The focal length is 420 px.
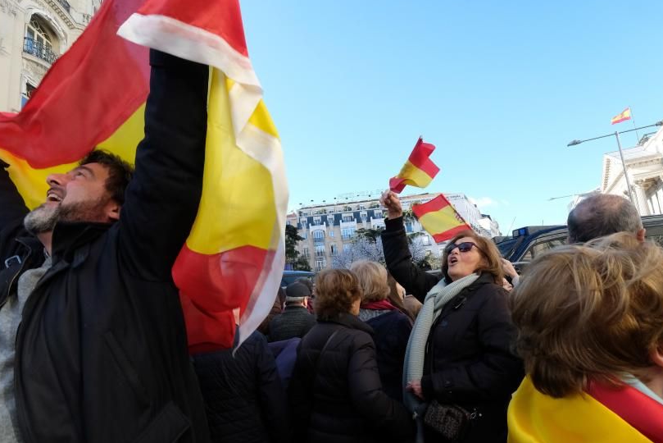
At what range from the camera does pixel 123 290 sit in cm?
127

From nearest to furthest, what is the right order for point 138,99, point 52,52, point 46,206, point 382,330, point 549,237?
point 46,206 < point 138,99 < point 382,330 < point 549,237 < point 52,52

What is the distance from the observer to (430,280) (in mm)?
3592

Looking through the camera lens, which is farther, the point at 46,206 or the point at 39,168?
the point at 39,168

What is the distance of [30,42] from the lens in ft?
63.0

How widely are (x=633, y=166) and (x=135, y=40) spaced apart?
168 feet

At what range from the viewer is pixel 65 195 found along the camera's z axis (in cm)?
166

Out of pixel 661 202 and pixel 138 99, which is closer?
pixel 138 99

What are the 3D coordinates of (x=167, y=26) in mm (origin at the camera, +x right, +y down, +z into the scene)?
(-478, -564, 1230)

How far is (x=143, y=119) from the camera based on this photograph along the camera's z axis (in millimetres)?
2082

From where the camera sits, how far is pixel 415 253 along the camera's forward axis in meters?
43.7

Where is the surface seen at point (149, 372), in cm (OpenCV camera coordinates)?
(-55, 45, 122)

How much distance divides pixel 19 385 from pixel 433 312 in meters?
2.13

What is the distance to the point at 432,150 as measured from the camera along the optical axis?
11.3 ft

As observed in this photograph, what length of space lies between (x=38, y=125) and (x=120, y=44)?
775mm

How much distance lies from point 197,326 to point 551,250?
1.29 meters

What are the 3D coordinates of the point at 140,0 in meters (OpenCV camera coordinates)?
(-0.85, -0.97, 1.87)

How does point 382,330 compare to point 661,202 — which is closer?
point 382,330

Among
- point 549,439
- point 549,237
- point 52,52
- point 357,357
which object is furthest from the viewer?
point 52,52

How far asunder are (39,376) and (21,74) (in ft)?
73.6

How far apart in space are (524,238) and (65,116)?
24.6 ft

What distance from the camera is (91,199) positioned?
1654 millimetres

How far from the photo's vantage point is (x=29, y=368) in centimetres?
112
